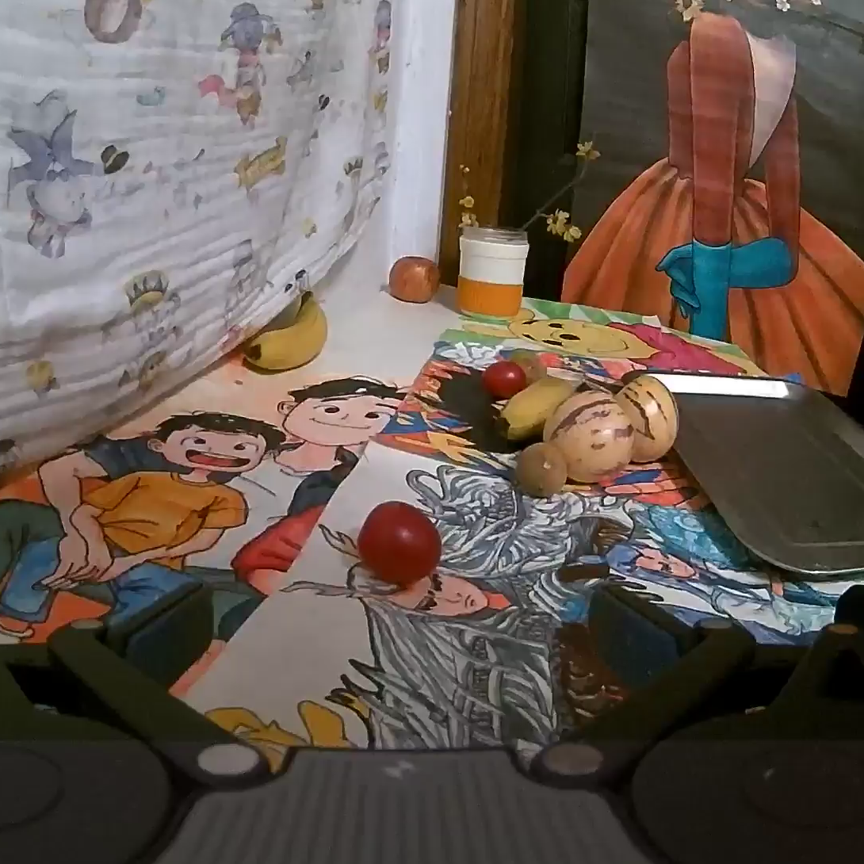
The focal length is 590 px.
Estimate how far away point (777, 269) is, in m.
0.83
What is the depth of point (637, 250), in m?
0.89
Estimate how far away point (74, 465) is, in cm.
26.7
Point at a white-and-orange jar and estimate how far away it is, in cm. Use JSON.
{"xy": [492, 270], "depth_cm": 65.7}
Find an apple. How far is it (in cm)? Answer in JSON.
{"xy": [415, 278], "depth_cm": 71.2}
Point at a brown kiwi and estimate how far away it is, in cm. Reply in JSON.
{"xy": [542, 470], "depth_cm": 29.2}
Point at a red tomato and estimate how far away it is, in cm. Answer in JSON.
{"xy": [397, 541], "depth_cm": 21.8}
